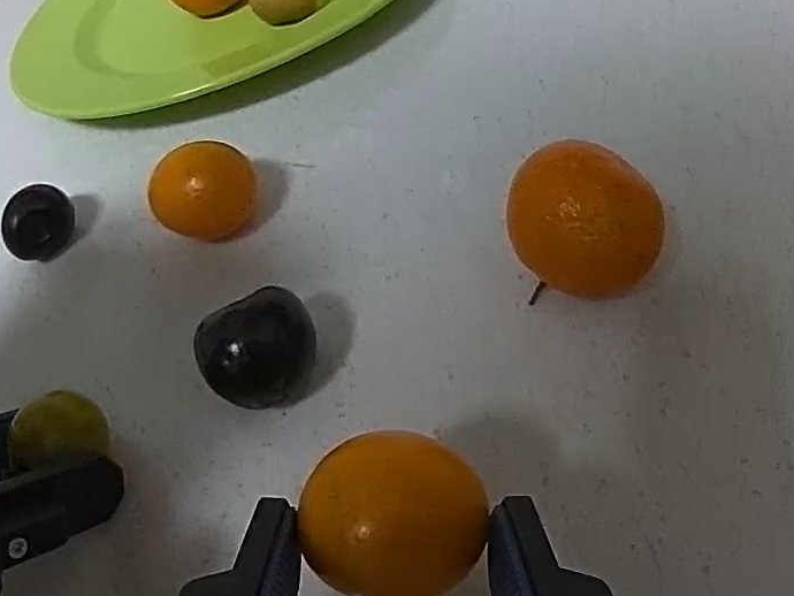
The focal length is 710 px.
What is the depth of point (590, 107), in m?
0.225
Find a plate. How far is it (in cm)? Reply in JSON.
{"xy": [105, 46], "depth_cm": 31.0}
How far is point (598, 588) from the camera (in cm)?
9.1
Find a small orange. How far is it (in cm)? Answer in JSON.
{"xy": [200, 192], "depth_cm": 20.3}
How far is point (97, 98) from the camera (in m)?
0.261
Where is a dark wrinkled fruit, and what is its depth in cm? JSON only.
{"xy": [258, 348], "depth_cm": 16.7}
